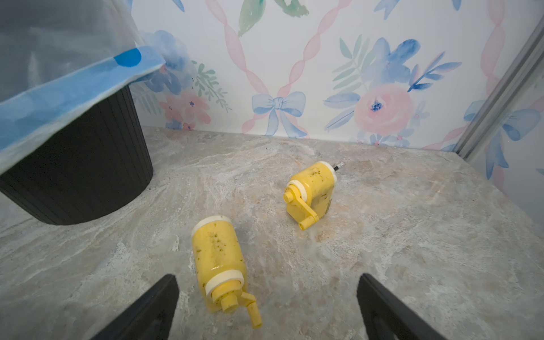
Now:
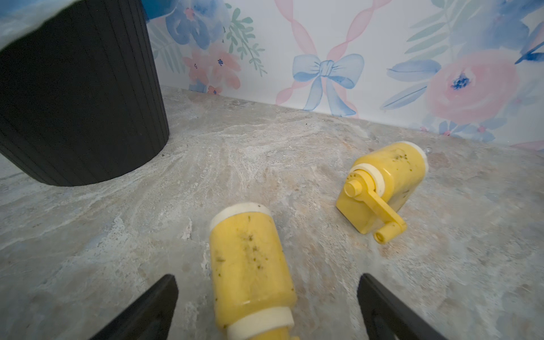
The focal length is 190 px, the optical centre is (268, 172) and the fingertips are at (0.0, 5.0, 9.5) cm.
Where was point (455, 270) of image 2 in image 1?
[365, 243]
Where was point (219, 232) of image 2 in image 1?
[197, 235]
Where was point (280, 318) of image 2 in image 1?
[233, 275]
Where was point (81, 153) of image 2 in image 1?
[87, 196]
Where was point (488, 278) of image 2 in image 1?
[385, 245]
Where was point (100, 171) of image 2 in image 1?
[101, 208]
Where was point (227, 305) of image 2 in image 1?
[204, 272]
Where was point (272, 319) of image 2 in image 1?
[228, 275]
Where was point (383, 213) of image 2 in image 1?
[305, 211]
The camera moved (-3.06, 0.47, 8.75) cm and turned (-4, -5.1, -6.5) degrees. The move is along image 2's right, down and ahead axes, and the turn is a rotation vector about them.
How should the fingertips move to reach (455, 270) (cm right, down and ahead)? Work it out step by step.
In image 1: (365, 243)
Lens distortion: small
Corrected for the turn = (365, 243) rotated by (4, 5.1, 6.5) degrees = (376, 243)
Shift in x = 376 - 455 = -79 px
Pixels from centre = 376 - 268 = 108 px
Depth = (focal length * move right - pixels from centre * move ahead) / shift = (190 * (-3.06) - 108 * 8.75) / (-79) = (-581.4 - 945) / (-79) = -1526.4 / (-79) = 19.3 cm
Right of the camera ≈ 19.1 cm
Down from the camera ≈ 9.3 cm
Offset = (right, down, depth) - fingertips = (19.1, 9.3, 19.3) - (0.0, 5.0, 9.5) = (19.1, 4.3, 9.8) cm
Between the fingers? no
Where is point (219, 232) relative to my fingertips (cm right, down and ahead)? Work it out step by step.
In image 1: (197, 235)
Lens distortion: small, but non-square pixels can throw off triangulation
Depth ≈ 11.7 cm
Right of the camera ≈ -3.0 cm
Down from the camera ≈ 3.4 cm
Offset = (right, down, depth) - fingertips = (-3.0, 3.4, 11.7) - (0.0, 5.0, 9.5) = (-3.0, -1.6, 2.2) cm
Between the fingers? no
